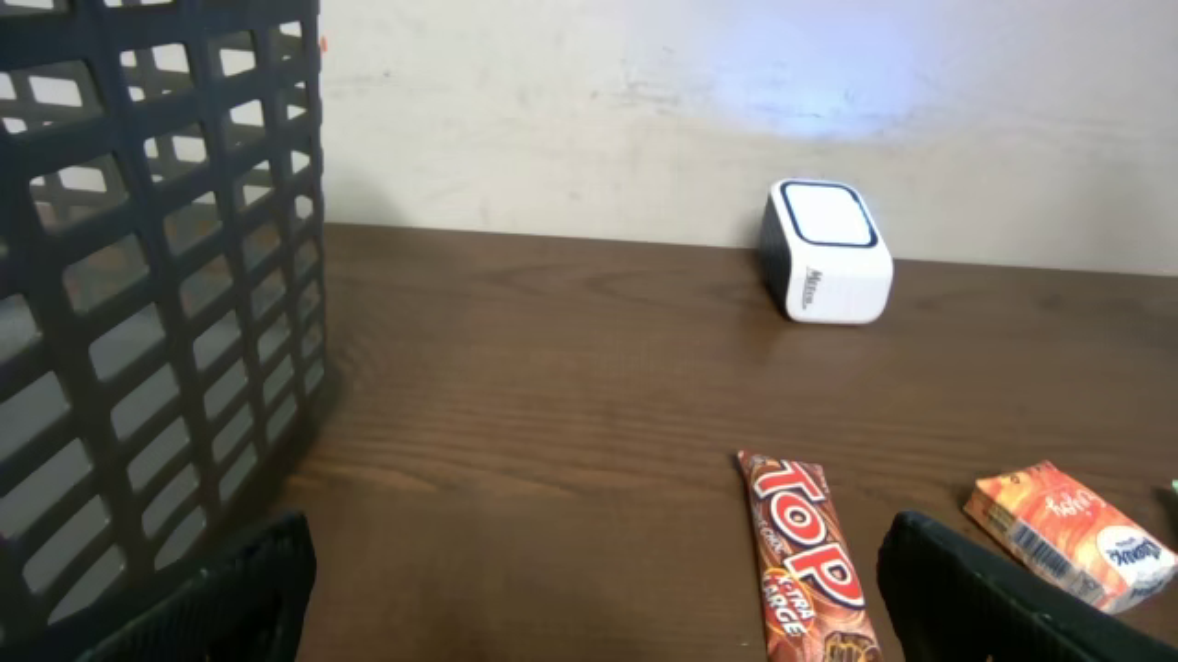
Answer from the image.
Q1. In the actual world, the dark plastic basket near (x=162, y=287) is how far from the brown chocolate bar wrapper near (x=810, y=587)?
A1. 0.274 metres

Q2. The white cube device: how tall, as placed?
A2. 0.084 metres

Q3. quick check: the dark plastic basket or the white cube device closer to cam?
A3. The dark plastic basket

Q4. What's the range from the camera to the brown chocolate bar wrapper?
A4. 0.264 metres

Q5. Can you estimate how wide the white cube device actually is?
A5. 0.112 metres

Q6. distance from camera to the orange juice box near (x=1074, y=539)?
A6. 0.284 metres

